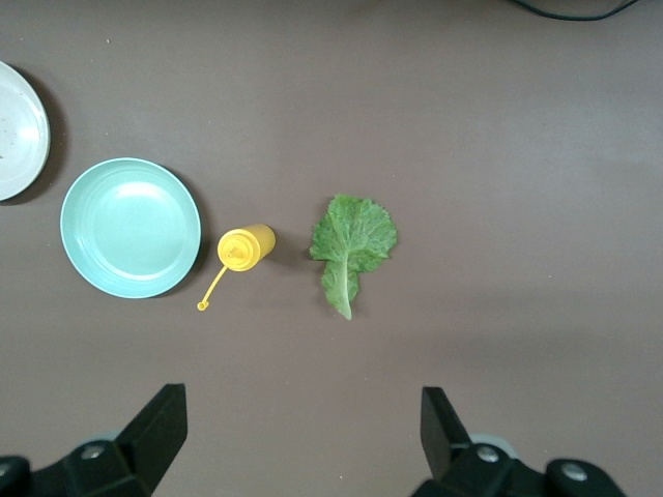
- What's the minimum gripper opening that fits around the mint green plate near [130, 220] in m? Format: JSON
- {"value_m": 0.198}
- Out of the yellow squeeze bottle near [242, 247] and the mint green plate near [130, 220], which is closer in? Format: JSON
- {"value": "yellow squeeze bottle"}
